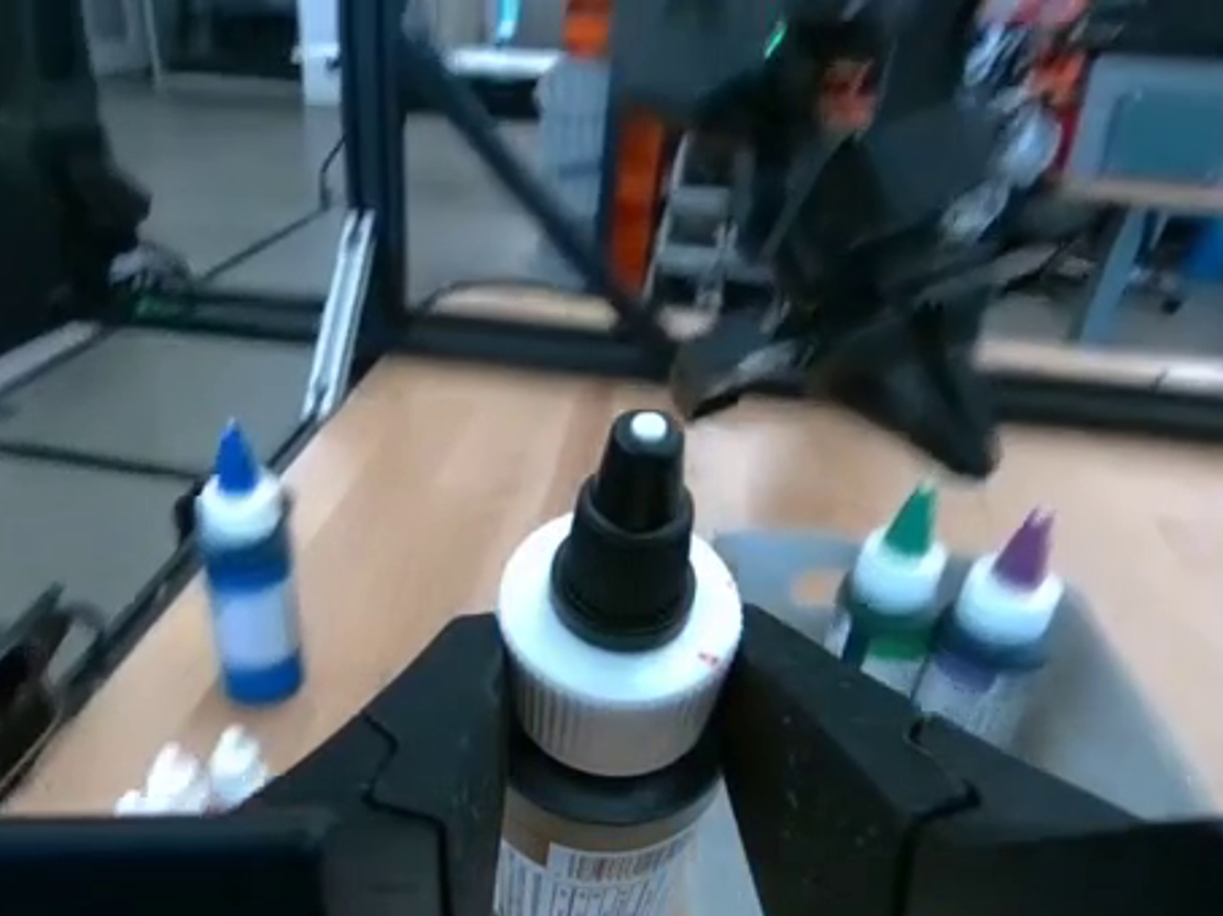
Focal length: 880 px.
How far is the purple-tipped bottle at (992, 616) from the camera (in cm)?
28.1
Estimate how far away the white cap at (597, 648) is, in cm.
8.9
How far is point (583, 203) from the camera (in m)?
2.510
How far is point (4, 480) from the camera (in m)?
2.078
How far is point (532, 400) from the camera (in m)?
0.626
